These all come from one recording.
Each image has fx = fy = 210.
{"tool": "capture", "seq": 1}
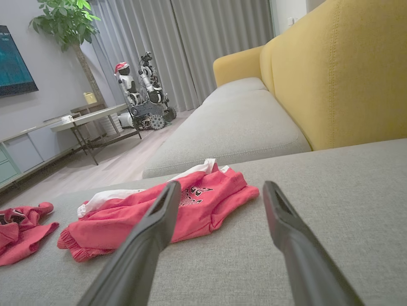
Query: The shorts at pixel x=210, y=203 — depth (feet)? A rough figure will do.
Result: 1 ft
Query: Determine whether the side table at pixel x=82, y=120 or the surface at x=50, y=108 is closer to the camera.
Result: the side table at pixel x=82, y=120
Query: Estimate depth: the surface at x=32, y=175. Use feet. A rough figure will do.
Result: 8 ft
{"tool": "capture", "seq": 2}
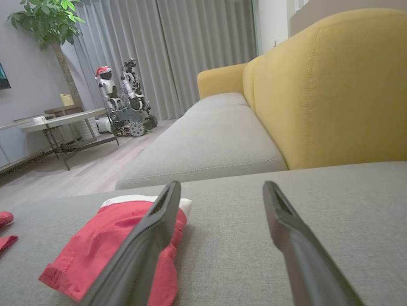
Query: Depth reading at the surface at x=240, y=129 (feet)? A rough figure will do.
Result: 3 ft
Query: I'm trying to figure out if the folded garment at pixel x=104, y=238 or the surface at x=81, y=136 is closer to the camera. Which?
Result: the folded garment at pixel x=104, y=238
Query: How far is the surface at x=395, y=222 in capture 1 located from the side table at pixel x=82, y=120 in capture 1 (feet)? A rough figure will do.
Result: 8 ft
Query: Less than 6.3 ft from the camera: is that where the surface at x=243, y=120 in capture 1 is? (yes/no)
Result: yes
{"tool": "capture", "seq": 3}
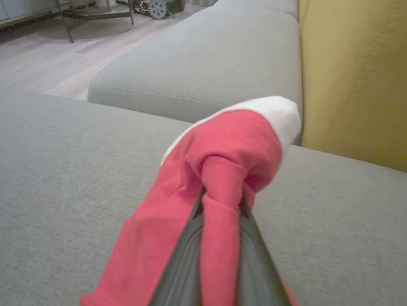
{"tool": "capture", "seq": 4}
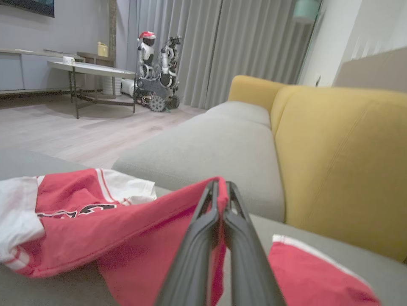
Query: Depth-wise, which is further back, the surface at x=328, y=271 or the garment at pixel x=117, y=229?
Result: the surface at x=328, y=271
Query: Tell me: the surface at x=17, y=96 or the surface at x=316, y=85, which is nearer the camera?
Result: the surface at x=316, y=85
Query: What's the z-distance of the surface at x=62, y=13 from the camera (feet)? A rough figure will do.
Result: 8 ft
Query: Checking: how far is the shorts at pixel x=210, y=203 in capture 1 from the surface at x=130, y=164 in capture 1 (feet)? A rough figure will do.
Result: 6 ft
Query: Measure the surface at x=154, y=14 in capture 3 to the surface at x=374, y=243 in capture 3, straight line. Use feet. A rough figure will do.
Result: 9 ft
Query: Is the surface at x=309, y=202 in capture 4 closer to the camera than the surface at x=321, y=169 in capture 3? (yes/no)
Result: no
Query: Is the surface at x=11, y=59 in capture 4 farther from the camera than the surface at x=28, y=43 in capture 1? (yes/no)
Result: no
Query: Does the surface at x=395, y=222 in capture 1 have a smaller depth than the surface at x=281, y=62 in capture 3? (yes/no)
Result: yes
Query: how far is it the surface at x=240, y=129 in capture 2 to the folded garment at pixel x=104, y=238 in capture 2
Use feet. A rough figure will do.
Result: 2 ft
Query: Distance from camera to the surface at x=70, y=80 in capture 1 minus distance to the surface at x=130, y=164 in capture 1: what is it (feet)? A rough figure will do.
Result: 4 ft
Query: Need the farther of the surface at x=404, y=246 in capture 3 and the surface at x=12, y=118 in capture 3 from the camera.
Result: the surface at x=12, y=118 in capture 3
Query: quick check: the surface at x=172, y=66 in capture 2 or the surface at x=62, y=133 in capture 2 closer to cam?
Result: the surface at x=62, y=133 in capture 2
